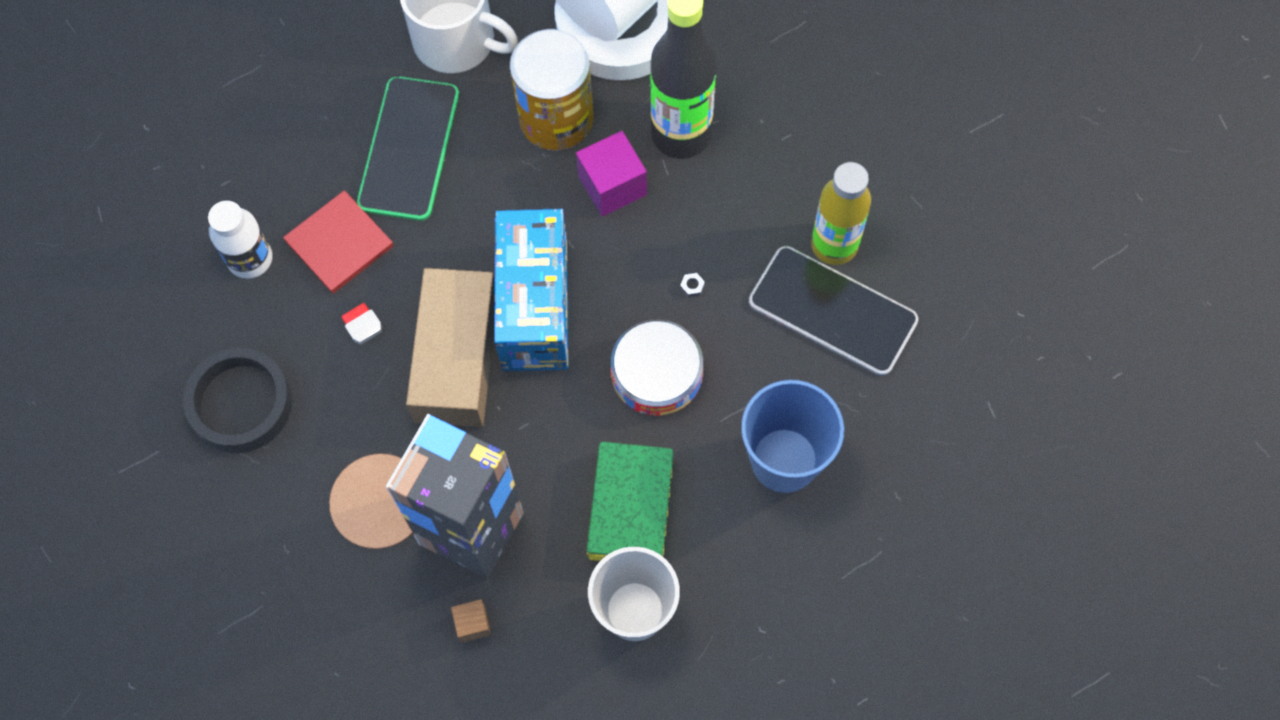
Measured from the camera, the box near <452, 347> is 144 cm away.
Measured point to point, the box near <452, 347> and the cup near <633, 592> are 28 cm apart.
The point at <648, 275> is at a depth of 152 cm.
